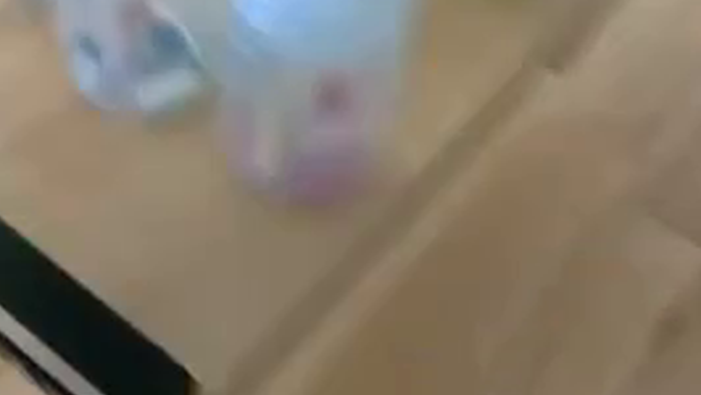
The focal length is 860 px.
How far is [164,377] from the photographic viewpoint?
125mm

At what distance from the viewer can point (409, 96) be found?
0.20 metres

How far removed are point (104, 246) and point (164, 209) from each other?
0.01 m

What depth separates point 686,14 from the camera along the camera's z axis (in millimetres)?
455

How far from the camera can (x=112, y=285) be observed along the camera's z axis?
0.17m

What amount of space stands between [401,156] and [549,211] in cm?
19.4

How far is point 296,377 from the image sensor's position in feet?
1.03

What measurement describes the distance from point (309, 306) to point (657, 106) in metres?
0.29

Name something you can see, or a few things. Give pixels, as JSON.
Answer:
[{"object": "bottles", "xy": [322, 30]}]

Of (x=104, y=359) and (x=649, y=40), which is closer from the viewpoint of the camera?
(x=104, y=359)

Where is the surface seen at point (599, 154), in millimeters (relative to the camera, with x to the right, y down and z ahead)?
(107, -18, 397)

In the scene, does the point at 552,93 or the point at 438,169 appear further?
the point at 552,93

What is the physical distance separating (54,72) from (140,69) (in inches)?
0.99

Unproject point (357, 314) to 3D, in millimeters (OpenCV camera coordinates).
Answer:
(2, 46, 335)

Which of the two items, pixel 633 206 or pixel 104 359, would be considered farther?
pixel 633 206

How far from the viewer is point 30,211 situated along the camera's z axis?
0.571 feet

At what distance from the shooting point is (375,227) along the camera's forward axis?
0.18 m

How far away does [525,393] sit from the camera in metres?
0.33
